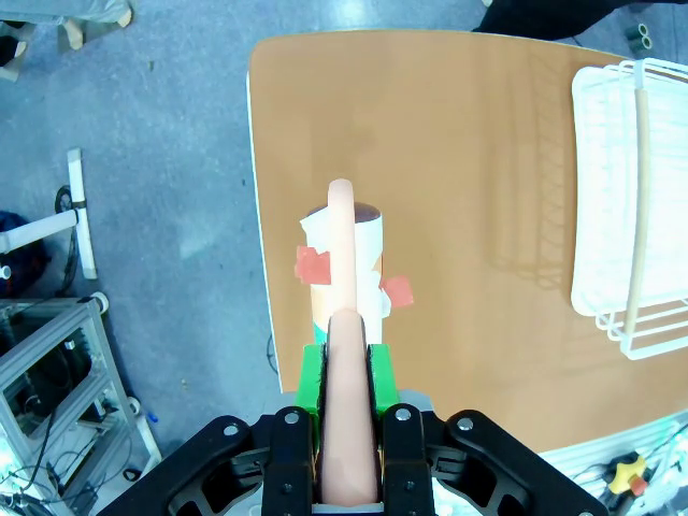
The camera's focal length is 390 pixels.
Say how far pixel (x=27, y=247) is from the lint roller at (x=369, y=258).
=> That's roughly 182.5 cm.
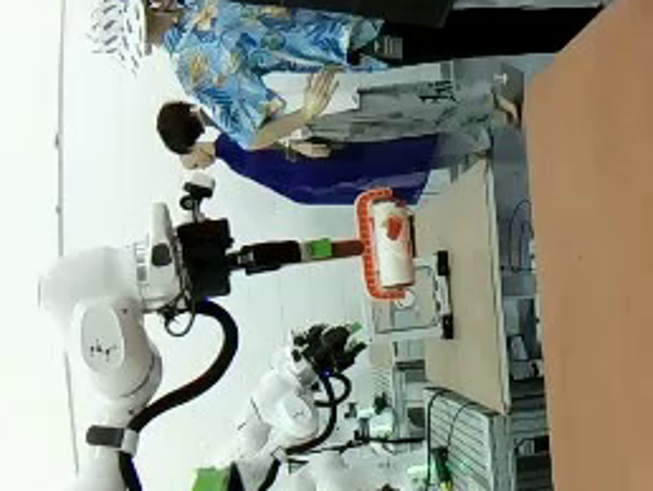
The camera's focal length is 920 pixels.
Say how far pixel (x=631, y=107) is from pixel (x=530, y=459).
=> That's roughly 149.3 cm.
